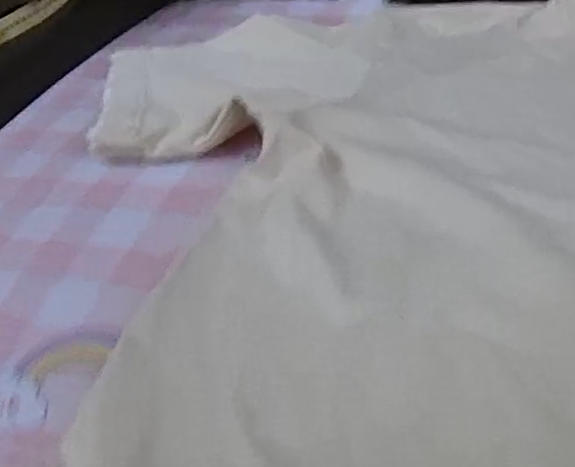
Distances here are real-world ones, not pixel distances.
Question: Work out how far pixel x=145, y=87 is from pixel x=121, y=93. Reply in plain English.
Answer: It's about 0.018 meters.

Question: closer one? pixel x=535, y=425 / the cream T-shirt at x=493, y=266
Reply in plain English.
Answer: Pixel x=535, y=425 is the nearer one.

Question: Which of pixel x=539, y=446 and pixel x=133, y=217 is the camera farther from? Reply in plain English.
Answer: That would be pixel x=133, y=217.

Question: Looking at this photo, is pixel x=145, y=87 farther from the camera than pixel x=304, y=111?
Answer: yes

Question: For my depth test, please say which of pixel x=121, y=93 and pixel x=63, y=347 is the farther object. Reply in plain English.
Answer: Pixel x=121, y=93, it's more distant.

Question: Based on this photo, what's the distance between pixel x=304, y=111 and the cream T-shirt at x=493, y=266? Reply in plain English.
Answer: Around 0.153 meters.

Question: Straight-line distance, pixel x=535, y=425 to pixel x=63, y=347? Reply in plain English.
Answer: Around 0.191 meters.

